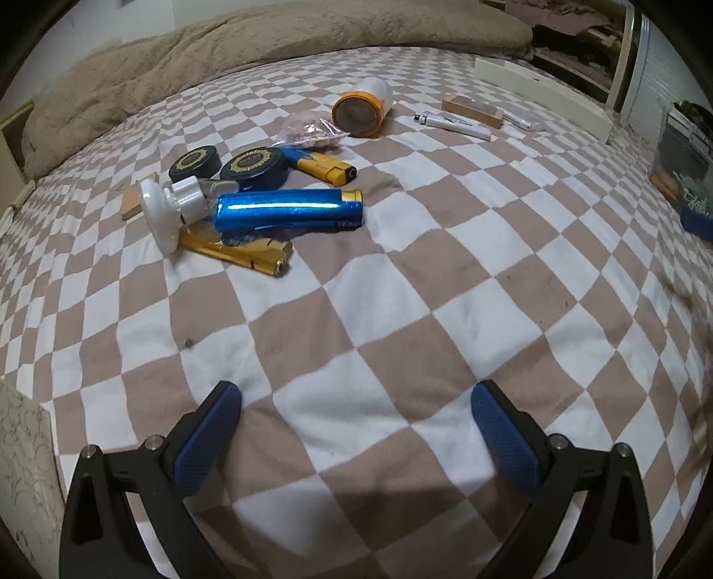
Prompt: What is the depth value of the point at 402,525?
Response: 72 millimetres.

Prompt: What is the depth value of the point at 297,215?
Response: 138 millimetres.

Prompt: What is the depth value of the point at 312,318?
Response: 118 millimetres.

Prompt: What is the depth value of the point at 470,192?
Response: 158 millimetres.

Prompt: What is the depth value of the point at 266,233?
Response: 143 millimetres.

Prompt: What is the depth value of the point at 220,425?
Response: 83 millimetres.

